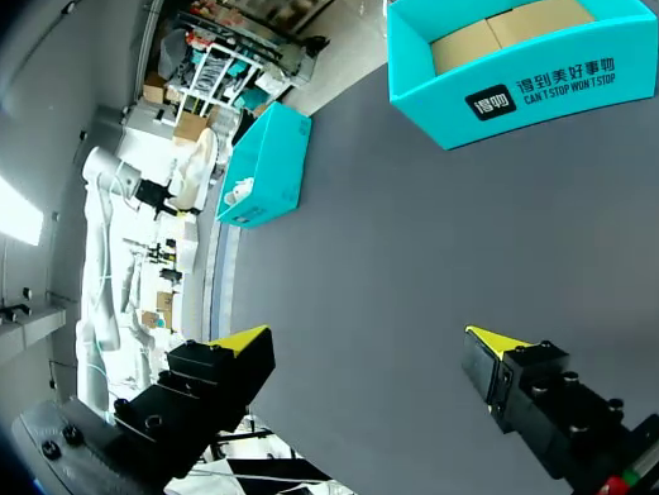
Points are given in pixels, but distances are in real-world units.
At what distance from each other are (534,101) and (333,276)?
46.5cm

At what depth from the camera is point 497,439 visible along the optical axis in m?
0.22

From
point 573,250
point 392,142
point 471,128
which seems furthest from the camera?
point 392,142

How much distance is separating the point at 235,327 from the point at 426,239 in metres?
0.84

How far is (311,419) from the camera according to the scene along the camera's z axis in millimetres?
519

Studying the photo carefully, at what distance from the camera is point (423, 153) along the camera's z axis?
0.41m

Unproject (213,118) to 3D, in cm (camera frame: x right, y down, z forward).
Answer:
(-139.0, -143.5, 259.2)

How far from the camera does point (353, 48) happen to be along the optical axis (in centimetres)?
225.2

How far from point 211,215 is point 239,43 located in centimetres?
226.0

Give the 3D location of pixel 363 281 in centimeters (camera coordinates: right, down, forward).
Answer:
(6.0, 6.1, 46.5)

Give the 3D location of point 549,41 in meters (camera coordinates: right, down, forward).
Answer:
(0.203, -0.202, 0.128)

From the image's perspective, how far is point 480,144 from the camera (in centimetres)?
32.2

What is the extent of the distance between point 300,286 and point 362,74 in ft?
7.08

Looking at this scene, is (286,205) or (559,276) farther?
(286,205)

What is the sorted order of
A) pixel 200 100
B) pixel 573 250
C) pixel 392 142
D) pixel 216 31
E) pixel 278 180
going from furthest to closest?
1. pixel 200 100
2. pixel 216 31
3. pixel 278 180
4. pixel 392 142
5. pixel 573 250

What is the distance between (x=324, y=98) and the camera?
243.3cm

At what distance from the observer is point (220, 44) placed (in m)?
2.37

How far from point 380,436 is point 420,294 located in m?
0.26

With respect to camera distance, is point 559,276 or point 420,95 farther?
point 420,95

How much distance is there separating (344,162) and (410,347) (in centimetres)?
41.3

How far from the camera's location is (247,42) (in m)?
2.37

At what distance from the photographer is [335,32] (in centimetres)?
275.7
